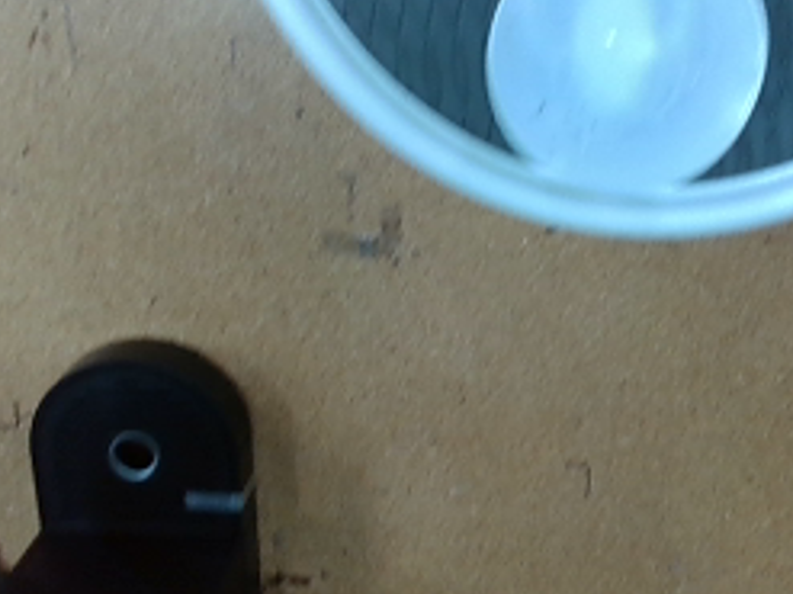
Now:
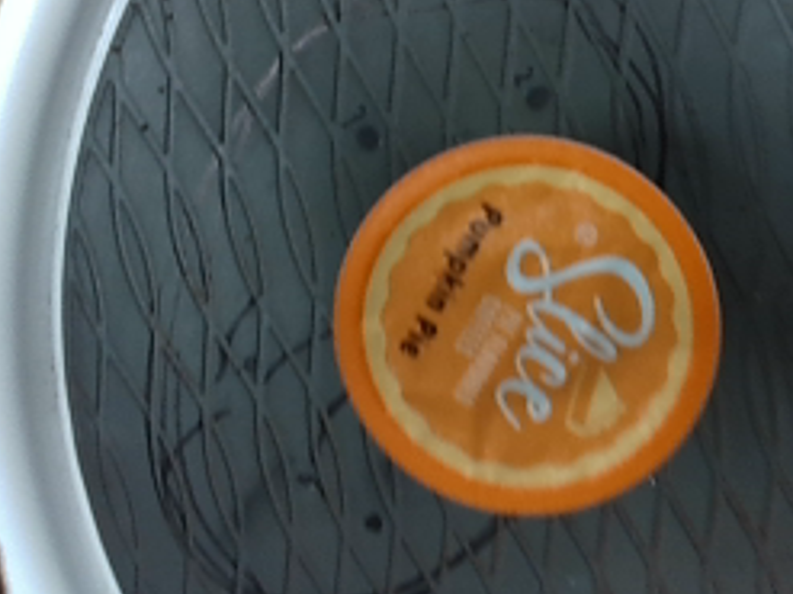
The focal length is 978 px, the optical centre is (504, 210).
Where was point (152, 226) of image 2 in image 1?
out of view
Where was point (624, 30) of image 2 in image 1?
out of view
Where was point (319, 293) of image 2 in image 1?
out of view
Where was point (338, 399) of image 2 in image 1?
out of view
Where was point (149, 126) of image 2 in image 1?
out of view
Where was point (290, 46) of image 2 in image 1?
out of view
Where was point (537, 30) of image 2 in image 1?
out of view
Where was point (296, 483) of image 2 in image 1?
out of view
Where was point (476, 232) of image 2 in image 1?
out of view
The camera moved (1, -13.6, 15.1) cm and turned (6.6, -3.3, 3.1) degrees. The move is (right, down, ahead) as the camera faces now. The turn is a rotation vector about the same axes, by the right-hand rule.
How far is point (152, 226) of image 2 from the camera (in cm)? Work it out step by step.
Match in image 1: out of view, so can't triangulate
Depth by eye ≈ 17.6 cm
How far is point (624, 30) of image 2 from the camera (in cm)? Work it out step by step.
Match in image 1: out of view, so can't triangulate
Depth by eye ≈ 16.5 cm
